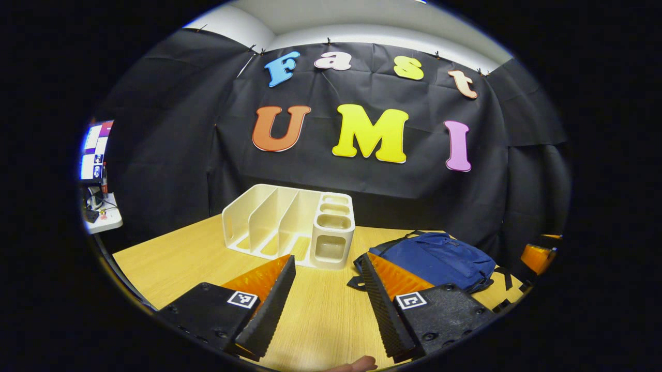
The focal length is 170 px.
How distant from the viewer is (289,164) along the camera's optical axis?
0.726m

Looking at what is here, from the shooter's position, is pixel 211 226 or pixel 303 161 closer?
pixel 211 226

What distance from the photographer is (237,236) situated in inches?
15.99

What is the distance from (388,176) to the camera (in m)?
0.679

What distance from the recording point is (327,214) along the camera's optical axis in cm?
42.0

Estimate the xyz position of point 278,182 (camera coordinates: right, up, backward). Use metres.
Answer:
(-0.244, 0.030, -0.740)

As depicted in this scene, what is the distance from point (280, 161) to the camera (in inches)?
28.72

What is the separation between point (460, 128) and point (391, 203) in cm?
56.0

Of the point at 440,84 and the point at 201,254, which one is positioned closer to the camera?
the point at 201,254

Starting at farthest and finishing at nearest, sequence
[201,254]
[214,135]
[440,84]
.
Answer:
[214,135] → [440,84] → [201,254]

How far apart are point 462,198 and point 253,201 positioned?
88.0cm

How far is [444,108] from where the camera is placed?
22.86 inches

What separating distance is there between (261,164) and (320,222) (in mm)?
506

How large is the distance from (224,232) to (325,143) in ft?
1.845

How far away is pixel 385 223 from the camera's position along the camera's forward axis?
726mm

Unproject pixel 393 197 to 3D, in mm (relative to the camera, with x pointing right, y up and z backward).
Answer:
(276, -47, -686)

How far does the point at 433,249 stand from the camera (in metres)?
0.350

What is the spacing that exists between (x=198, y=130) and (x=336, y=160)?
78.1 centimetres

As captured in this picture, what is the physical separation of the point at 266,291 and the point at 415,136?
30.53 inches

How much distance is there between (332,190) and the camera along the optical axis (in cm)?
71.5

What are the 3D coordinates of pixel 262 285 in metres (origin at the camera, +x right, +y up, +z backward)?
(-0.045, -0.072, -0.083)

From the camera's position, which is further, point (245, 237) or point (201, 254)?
point (245, 237)

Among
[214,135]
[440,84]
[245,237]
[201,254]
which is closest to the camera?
[201,254]
